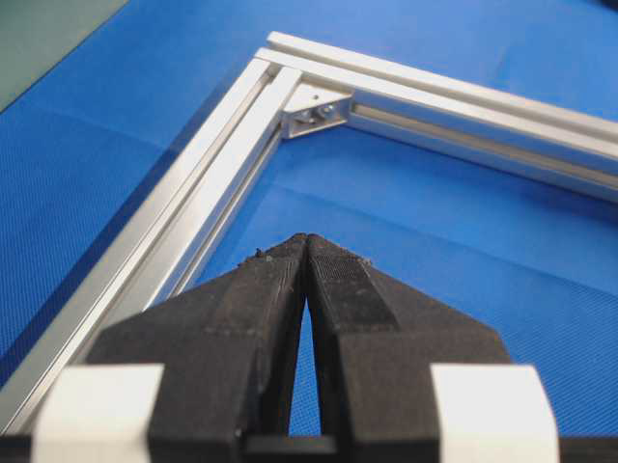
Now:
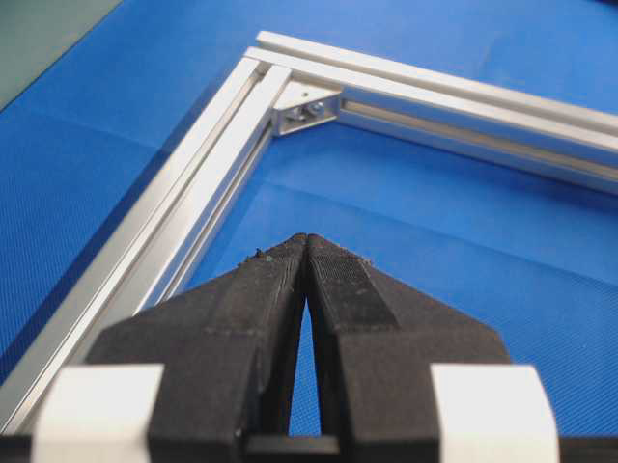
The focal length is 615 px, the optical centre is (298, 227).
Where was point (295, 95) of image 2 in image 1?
[306, 97]
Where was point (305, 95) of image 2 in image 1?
[316, 97]
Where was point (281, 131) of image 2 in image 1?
[290, 134]
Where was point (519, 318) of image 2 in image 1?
[531, 328]
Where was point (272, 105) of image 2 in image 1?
[282, 107]
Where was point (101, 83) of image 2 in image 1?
[109, 82]
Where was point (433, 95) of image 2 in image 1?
[445, 100]
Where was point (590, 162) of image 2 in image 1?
[603, 171]
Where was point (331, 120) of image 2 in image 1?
[341, 123]
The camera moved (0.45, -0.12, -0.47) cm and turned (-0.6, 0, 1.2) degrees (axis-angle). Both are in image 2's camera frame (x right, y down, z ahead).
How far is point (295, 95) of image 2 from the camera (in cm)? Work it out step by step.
Same point in image 1: (306, 97)
Lens distortion: small
Without the rotation = (306, 97) rotated by (0.6, 0, -1.2) degrees = (303, 90)
Shift in x = 303 - 295 = 8 px, too small to triangulate
Depth ≈ 34.4 cm
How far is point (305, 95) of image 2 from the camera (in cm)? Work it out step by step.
Same point in image 1: (316, 97)
Lens distortion: small
Without the rotation = (316, 97) rotated by (0.6, 0, -1.2) degrees = (313, 90)
Shift in x = 313 - 305 = 8 px, too small to triangulate
Depth ≈ 34.4 cm
